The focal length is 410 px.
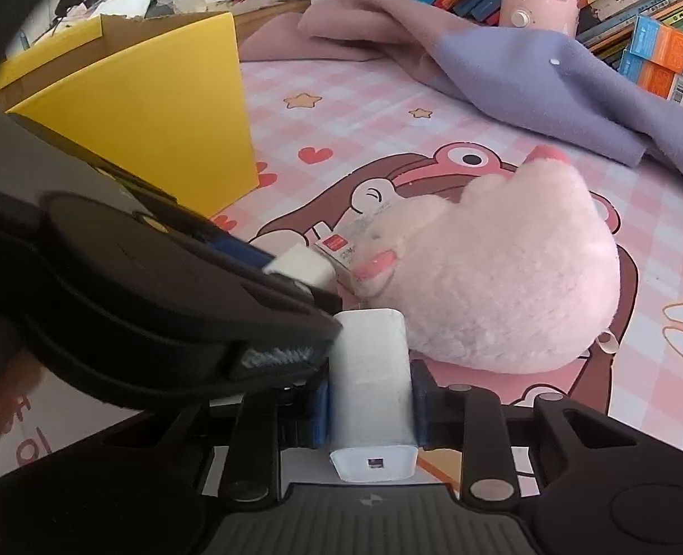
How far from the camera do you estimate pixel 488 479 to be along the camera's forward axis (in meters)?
0.060

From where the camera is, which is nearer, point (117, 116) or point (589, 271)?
point (589, 271)

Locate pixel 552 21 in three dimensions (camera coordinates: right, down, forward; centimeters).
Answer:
(20.5, -25.4, 31.7)

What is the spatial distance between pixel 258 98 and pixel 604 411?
38.2 centimetres

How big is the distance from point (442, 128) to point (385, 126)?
47 millimetres

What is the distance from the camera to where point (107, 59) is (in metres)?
0.151

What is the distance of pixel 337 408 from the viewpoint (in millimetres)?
110

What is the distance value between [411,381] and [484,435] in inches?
1.64

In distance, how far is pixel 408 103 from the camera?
35.2 cm

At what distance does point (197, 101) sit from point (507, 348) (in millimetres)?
193

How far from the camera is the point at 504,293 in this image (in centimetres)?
13.3

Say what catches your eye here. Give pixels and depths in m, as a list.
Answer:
- large white charger (374, 390): 0.112 m

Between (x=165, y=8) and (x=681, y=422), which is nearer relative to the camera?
(x=681, y=422)

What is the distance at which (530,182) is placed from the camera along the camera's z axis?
14.2cm

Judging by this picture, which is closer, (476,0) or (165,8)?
(476,0)

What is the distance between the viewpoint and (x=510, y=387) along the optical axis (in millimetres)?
167

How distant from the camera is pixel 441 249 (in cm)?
14.6

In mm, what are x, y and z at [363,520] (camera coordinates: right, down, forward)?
(3, 34, 51)
